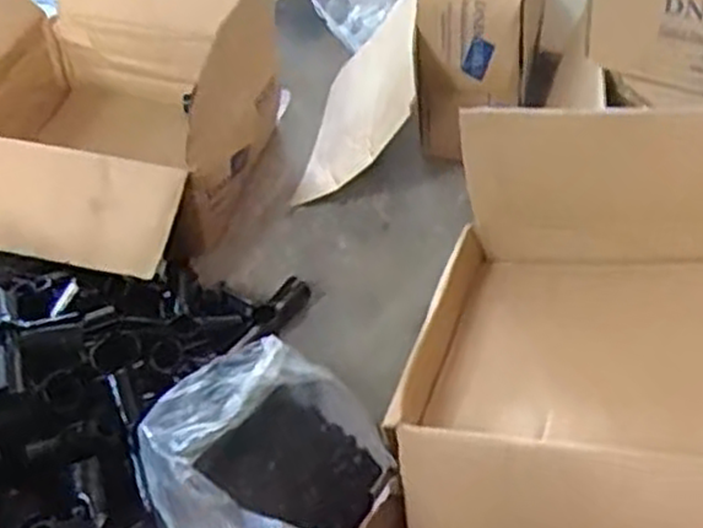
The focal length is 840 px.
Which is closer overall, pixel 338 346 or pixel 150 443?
pixel 150 443

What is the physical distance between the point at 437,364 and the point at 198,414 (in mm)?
236

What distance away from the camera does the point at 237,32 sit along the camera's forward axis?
970 mm

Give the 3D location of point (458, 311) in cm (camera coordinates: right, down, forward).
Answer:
(11.1, 4.9, 86.5)

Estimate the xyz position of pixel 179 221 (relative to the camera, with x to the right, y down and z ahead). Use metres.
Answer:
(-0.206, -0.052, 1.040)

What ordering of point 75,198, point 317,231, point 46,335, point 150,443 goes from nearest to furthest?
1. point 150,443
2. point 46,335
3. point 75,198
4. point 317,231

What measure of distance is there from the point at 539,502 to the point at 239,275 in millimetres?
503

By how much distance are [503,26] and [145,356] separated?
558 mm

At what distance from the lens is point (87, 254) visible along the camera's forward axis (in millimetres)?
1050

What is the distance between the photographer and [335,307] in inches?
40.05

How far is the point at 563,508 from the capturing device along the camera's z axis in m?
0.68

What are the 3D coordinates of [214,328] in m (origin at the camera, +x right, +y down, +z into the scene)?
(-0.151, 0.071, 0.953)

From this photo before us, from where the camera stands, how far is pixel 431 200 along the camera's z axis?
1093 millimetres

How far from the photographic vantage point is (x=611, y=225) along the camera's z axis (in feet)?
2.78

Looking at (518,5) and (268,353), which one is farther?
(518,5)

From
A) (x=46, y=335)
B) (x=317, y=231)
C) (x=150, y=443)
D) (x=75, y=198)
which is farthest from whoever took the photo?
(x=317, y=231)

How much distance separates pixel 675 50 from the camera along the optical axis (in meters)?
0.77

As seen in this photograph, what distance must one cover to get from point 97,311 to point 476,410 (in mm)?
408

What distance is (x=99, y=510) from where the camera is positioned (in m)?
0.77

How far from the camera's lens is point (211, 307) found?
3.179ft

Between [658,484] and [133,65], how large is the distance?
3.169 ft

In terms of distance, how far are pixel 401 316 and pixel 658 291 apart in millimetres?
304
